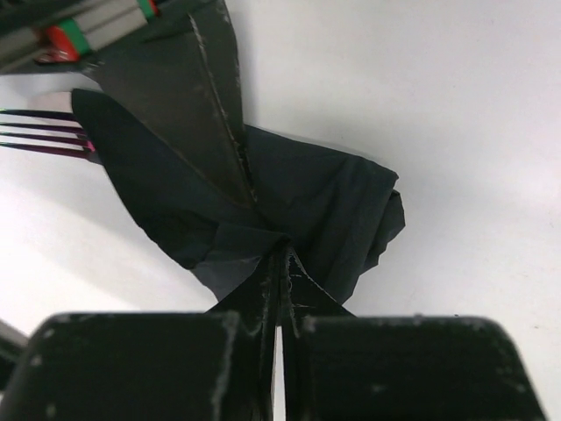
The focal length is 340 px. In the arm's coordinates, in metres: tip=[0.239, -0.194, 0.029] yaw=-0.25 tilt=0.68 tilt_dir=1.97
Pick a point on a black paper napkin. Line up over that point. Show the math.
Black paper napkin: at (307, 202)
Spot straight below the gripper: (298, 236)
Offset right in the image ≈ 0.010 m
Offset up in the image ≈ 0.023 m
Image right, in the arm's axes = (cos(yaw), sin(yaw)) = (cos(-0.25), sin(-0.25)) = (0.969, -0.247)
Image up, in the arm's axes = (-sin(yaw), cos(yaw)) = (0.247, 0.969)
Move = offset right * image right + offset up * image up = 0.010 * (0.969, -0.247) + 0.023 * (0.247, 0.969) = (0.015, 0.020) m
Target = tip + move = (0.239, -0.194) + (0.015, 0.020) = (0.254, -0.174) m
Length of the move = sqrt(0.015^2 + 0.020^2) = 0.025 m
Lined up already (within 0.02 m)? 0.025 >= 0.02, so no
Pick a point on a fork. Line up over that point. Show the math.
Fork: at (72, 151)
Spot straight below the gripper: (298, 236)
Offset right in the image ≈ -0.143 m
Offset up in the image ≈ 0.033 m
Image right, in the arm's axes = (cos(yaw), sin(yaw)) = (cos(-0.25), sin(-0.25)) = (0.969, -0.247)
Image up, in the arm's axes = (-sin(yaw), cos(yaw)) = (0.247, 0.969)
Move = offset right * image right + offset up * image up = -0.143 * (0.969, -0.247) + 0.033 * (0.247, 0.969) = (-0.130, 0.067) m
Target = tip + move = (0.239, -0.194) + (-0.130, 0.067) = (0.109, -0.127) m
Length of the move = sqrt((-0.130)^2 + 0.067^2) = 0.146 m
Lined up already (within 0.02 m)? 0.146 >= 0.02, so no
